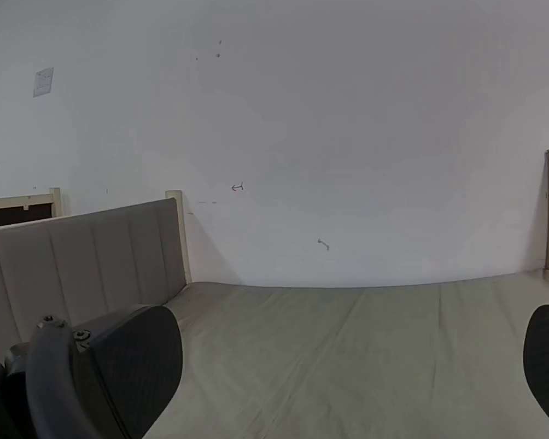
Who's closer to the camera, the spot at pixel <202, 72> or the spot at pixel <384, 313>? spot at pixel <384, 313>
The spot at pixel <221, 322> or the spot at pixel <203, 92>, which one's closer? spot at pixel <221, 322>
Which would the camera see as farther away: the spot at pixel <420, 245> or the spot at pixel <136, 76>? spot at pixel <136, 76>
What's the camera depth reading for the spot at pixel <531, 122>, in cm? 85.3
